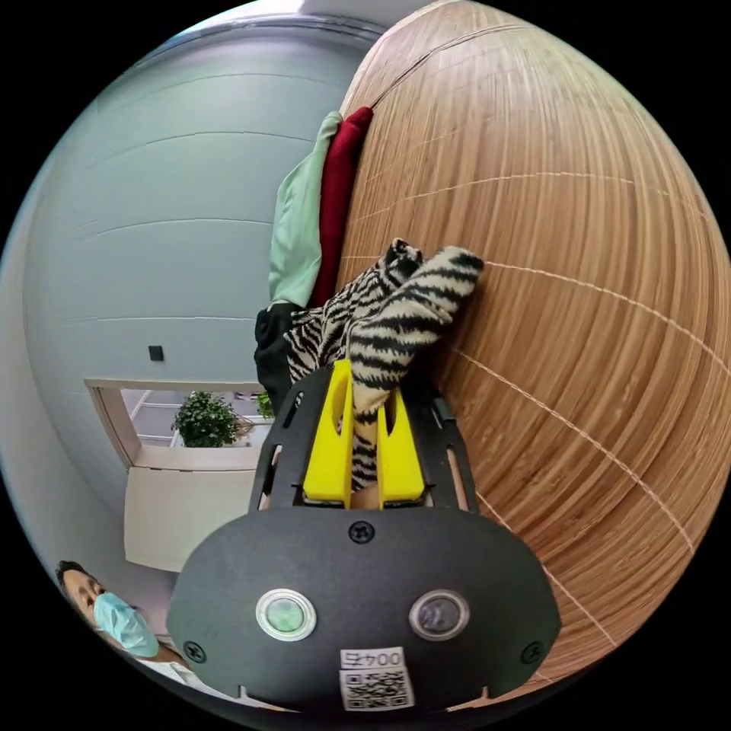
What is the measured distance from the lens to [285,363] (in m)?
0.337

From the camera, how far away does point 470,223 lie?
76 mm
